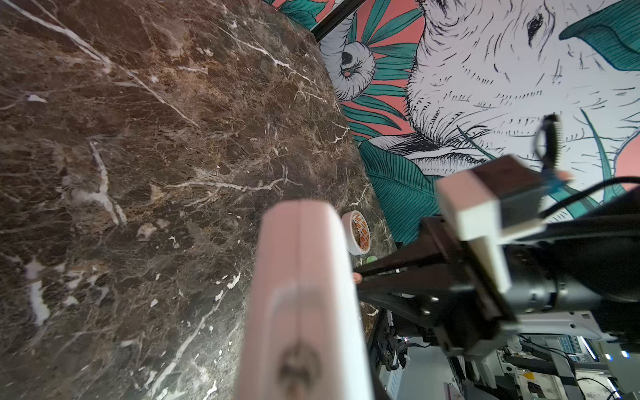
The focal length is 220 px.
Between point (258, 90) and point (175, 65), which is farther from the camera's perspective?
point (258, 90)

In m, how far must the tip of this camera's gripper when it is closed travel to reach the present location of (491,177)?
0.128

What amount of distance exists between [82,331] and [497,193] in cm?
28.2

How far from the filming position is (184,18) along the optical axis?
313mm

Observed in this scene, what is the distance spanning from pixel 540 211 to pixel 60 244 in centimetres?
31.6

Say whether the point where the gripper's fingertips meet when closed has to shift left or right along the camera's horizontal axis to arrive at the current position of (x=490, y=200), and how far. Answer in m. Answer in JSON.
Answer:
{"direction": "right", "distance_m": 0.099}

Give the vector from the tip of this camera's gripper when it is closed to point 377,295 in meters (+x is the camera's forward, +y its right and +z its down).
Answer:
(0.103, 0.057, 0.033)

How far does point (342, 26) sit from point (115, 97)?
718mm

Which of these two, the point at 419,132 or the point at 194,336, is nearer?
the point at 194,336

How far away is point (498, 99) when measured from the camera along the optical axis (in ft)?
1.898

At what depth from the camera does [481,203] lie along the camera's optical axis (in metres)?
0.126

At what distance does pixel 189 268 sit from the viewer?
0.740ft

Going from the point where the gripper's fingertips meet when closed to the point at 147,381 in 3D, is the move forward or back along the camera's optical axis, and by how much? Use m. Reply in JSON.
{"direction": "back", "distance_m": 0.030}

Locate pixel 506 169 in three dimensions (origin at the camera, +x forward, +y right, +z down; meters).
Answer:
(0.132, 0.113, -0.013)

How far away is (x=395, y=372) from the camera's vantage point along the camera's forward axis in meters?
0.479

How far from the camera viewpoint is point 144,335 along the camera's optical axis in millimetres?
183

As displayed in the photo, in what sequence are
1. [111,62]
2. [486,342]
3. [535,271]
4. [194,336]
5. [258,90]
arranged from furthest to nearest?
[258,90], [111,62], [535,271], [486,342], [194,336]

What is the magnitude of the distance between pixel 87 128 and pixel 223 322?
21.0cm

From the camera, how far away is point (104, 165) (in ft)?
0.640

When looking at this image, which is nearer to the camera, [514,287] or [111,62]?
[514,287]

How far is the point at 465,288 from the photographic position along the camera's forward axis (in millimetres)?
165

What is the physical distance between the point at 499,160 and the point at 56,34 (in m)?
0.360

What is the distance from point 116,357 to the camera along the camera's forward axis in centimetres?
16.8

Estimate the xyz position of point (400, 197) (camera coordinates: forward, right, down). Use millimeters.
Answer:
(756, 292, 13)

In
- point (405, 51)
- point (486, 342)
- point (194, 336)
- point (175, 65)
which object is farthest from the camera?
point (405, 51)

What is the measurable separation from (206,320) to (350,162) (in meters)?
0.499

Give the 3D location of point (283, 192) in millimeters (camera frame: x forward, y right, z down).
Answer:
(370, -49, -1)
